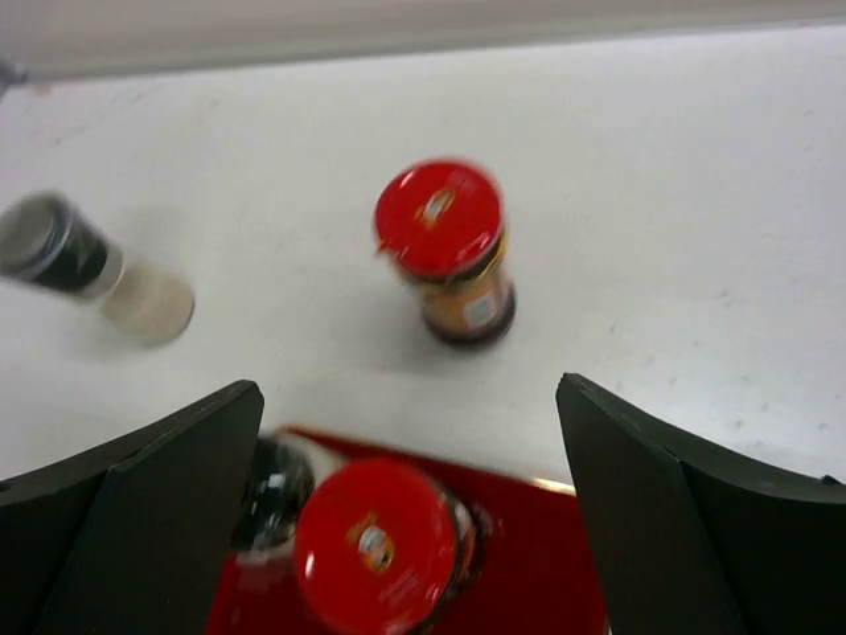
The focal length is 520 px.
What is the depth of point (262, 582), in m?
0.338
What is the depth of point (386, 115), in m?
0.469
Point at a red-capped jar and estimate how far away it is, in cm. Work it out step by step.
Position in the image: (442, 230)
Opposite edges: (393, 263), (507, 243)
Apparent size = √((507 − 393)² + (263 − 243)²) = 116 px
Physical size ≈ 5.9 cm
Depth = focal length × physical size / apparent size = 520 × 5.9 / 116 = 26.4 cm
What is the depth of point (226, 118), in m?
0.513
